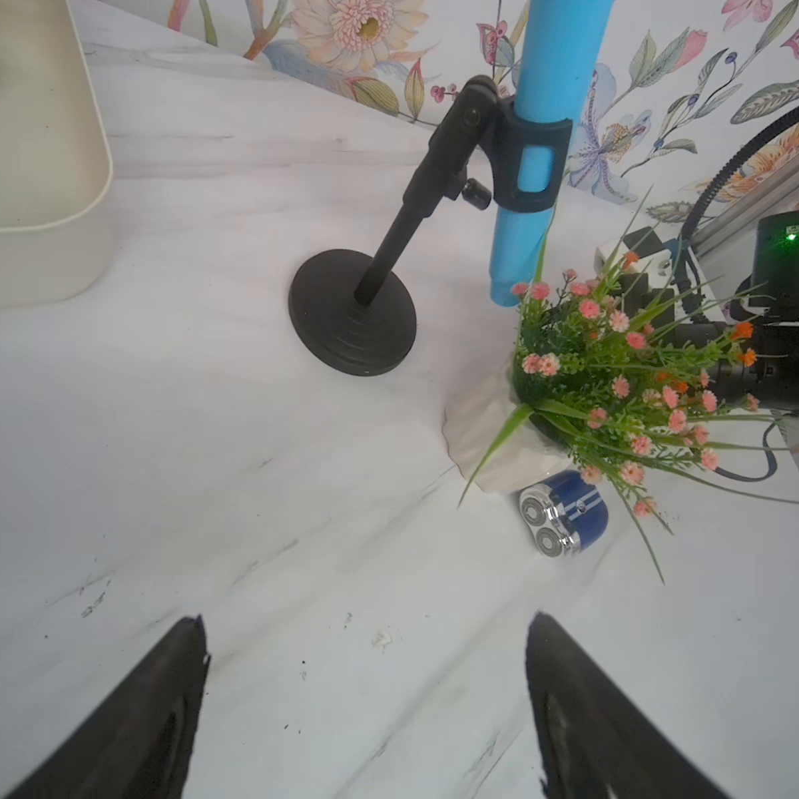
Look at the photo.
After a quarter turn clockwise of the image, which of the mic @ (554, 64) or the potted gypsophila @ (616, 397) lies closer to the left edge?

the potted gypsophila

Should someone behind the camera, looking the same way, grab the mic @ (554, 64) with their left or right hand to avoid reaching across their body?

right

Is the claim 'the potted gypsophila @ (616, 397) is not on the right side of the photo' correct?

no

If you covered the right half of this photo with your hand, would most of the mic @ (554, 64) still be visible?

no

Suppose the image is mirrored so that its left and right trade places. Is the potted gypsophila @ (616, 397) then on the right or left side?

left

